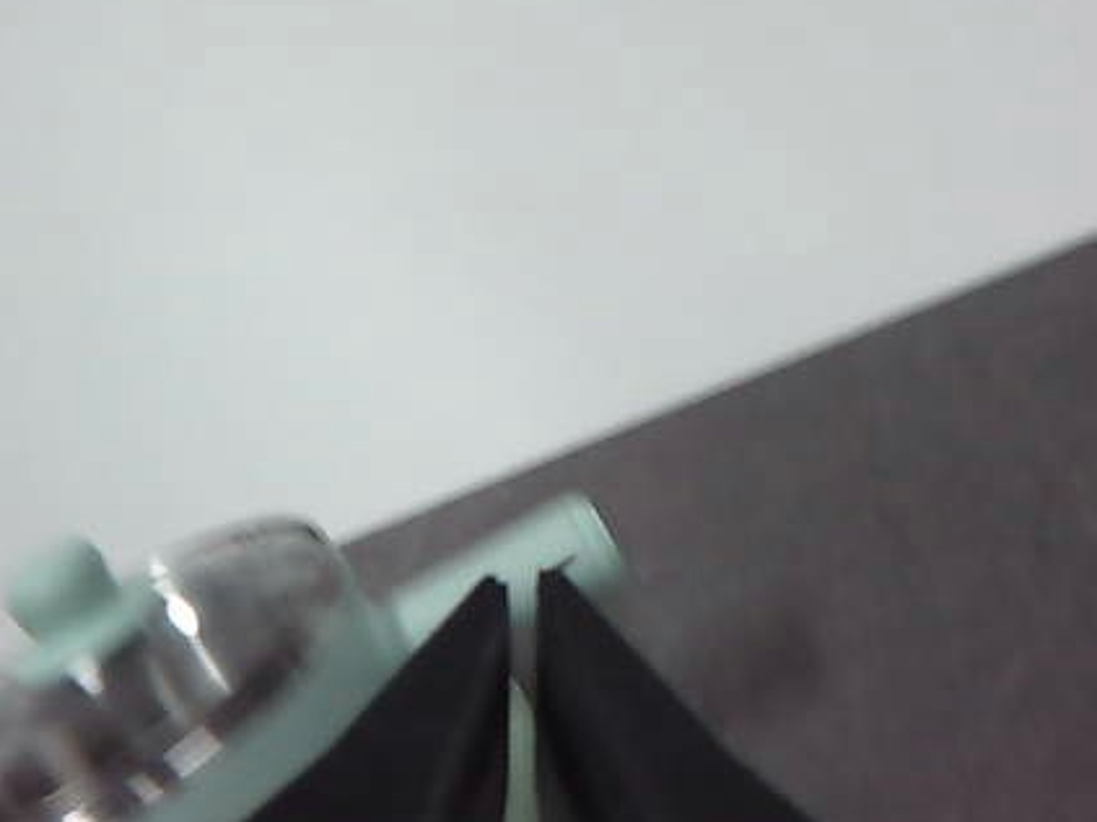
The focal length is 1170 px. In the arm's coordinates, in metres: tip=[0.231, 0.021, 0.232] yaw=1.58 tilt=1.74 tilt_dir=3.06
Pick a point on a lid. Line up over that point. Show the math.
Lid: at (141, 672)
Going straight down, the gripper lands: below the image
Offset right in the image ≈ -0.161 m
Offset up in the image ≈ 0.231 m
Image right, in the arm's axes = (cos(yaw), sin(yaw)) = (cos(1.58), sin(1.58)) = (-0.009, 1.000)
Image up, in the arm's axes = (-sin(yaw), cos(yaw)) = (-1.000, -0.009)
Move = offset right × image right + offset up × image up = -0.161 × (-0.009, 1.000) + 0.231 × (-1.000, -0.009) = (-0.230, -0.163) m
Target = tip + move = (0.231, 0.021) + (-0.230, -0.163) = (0.001, -0.142) m
Distance to move = √((-0.230)² + (-0.163)²) = 0.282 m
Lined up already (within 0.02 m)? 0.282 ≥ 0.02, so no
